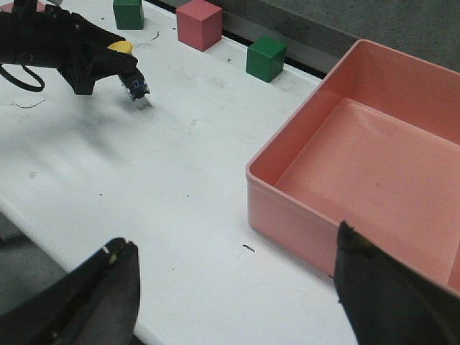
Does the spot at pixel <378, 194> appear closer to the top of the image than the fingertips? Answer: yes
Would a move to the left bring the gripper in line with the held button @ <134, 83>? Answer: yes
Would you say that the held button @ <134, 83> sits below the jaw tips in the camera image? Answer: no
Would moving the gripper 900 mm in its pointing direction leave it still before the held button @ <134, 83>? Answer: no
